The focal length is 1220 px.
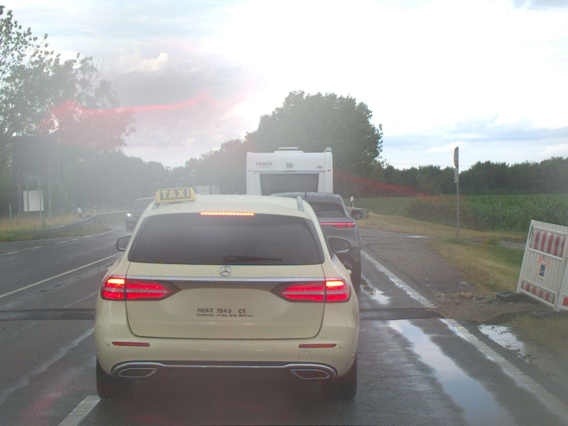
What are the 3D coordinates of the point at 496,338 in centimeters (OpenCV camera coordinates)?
(225, 132, 1290)

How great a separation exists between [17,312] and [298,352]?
29.1 ft

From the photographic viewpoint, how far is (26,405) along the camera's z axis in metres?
8.60

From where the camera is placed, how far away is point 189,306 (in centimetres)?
760

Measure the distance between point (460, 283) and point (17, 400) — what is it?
13431 mm

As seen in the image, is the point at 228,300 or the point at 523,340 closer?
the point at 228,300

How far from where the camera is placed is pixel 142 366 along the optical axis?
7.53 meters

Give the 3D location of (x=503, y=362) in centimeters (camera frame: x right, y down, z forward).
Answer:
(196, 133, 1087)

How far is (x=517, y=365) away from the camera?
1080cm

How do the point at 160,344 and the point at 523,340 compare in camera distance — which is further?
the point at 523,340

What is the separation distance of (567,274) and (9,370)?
7.04 metres

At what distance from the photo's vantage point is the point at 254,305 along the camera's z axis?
7619 mm

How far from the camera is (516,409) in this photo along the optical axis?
8.53m

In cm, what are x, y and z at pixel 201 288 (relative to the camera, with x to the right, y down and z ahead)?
(-51, 47, 759)

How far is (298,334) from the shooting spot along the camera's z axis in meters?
7.63

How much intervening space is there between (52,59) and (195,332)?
59.7 m

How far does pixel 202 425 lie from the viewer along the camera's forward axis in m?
7.70

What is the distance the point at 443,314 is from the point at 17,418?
793 cm

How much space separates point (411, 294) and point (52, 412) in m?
10.6

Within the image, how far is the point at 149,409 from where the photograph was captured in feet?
24.7

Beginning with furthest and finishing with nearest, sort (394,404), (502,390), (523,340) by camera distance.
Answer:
(523,340), (502,390), (394,404)

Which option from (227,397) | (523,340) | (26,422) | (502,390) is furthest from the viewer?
(523,340)

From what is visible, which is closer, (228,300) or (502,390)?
(228,300)
